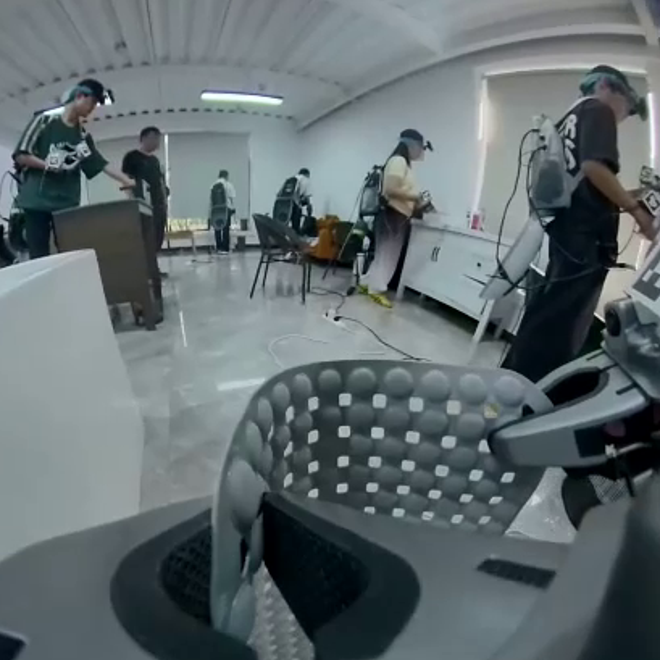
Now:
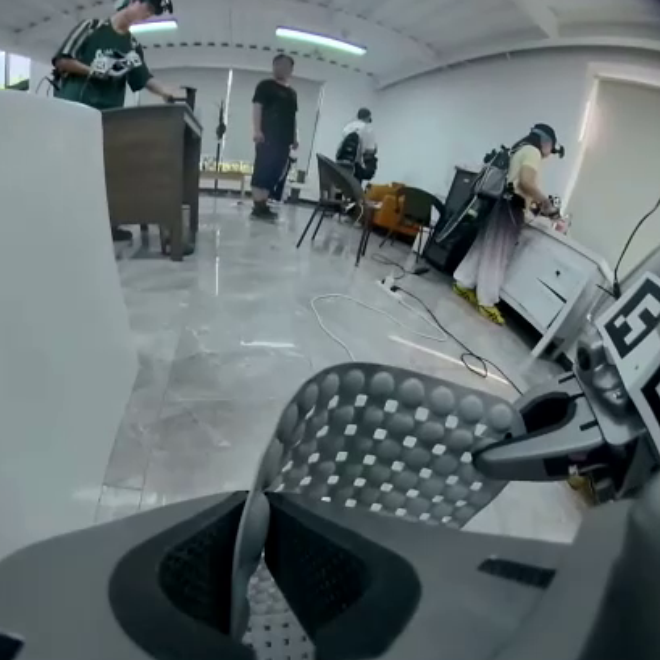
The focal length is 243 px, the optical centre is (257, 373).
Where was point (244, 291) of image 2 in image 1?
[213, 348]
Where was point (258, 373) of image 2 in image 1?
[237, 413]
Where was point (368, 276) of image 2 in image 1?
[314, 311]
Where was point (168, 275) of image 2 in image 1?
[147, 344]
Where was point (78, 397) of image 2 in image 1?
[117, 453]
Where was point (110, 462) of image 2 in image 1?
[141, 499]
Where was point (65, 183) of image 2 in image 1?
[88, 312]
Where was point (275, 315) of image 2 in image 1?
[241, 364]
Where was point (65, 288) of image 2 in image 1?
[100, 381]
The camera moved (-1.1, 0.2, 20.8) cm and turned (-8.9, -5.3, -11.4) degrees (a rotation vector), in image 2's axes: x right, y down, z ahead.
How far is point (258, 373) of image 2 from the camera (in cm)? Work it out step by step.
Match in image 1: (237, 413)
Lens distortion: small
Corrected for the turn = (237, 413) rotated by (8.9, 5.3, 11.4) degrees = (256, 373)
Shift in x = 256 - 258 = -2 px, too small to triangulate
Depth ≈ 66.1 cm
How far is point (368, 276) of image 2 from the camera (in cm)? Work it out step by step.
Match in image 1: (314, 311)
Lens distortion: too large to triangulate
Depth ≈ 138.2 cm
